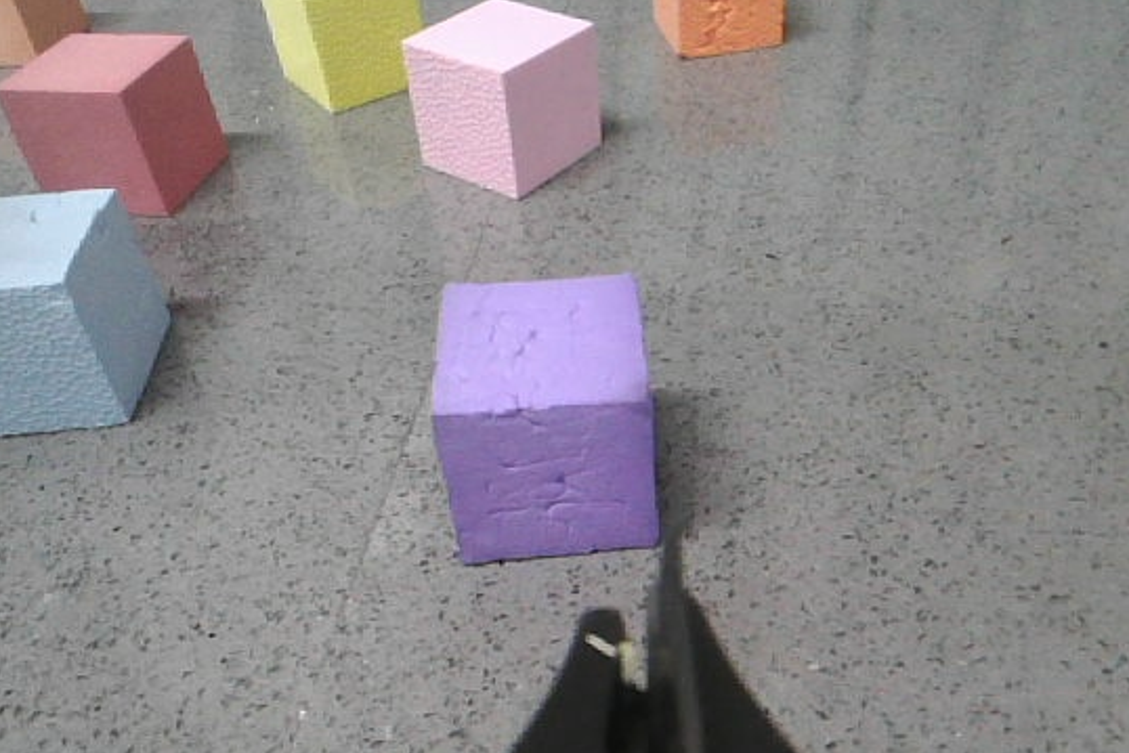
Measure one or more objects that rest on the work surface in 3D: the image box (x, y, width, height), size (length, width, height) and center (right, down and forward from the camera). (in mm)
1. purple cube: [432, 275, 227, 289]; [57, 56, 60]; [-4, 14, 305] mm

